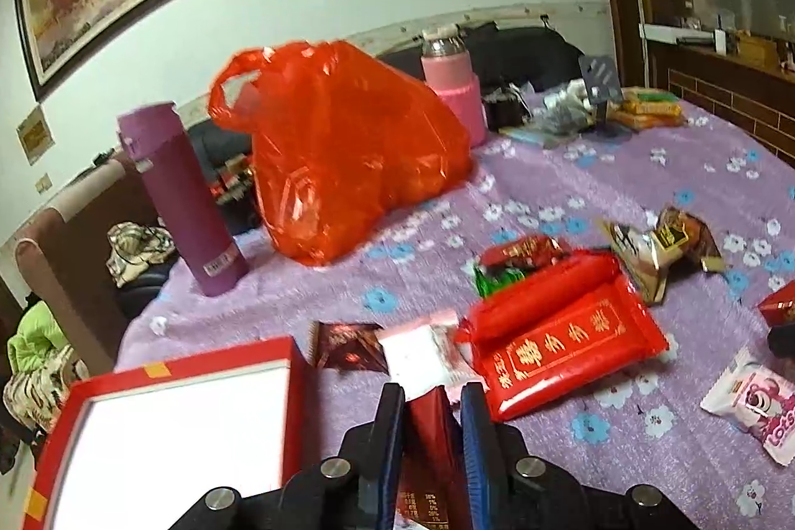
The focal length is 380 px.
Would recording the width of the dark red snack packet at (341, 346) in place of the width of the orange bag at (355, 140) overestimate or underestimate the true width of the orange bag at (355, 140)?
Underestimate

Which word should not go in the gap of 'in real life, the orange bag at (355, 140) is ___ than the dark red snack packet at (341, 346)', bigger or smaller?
Smaller

